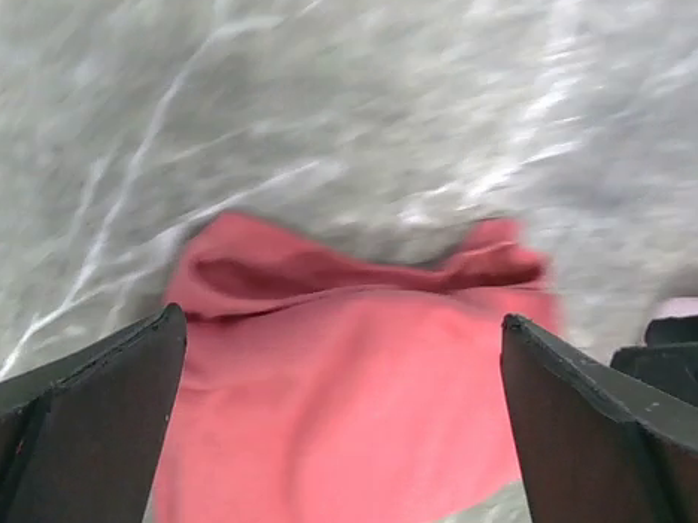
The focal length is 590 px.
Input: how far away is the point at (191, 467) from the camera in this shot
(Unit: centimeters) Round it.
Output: 29 cm
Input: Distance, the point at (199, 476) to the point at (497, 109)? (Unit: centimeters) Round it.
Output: 26 cm
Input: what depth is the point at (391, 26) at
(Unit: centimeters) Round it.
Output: 28 cm
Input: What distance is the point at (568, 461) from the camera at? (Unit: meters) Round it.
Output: 0.10 m
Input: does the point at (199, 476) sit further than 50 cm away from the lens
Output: Nope
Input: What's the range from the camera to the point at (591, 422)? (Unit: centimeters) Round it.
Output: 9 cm
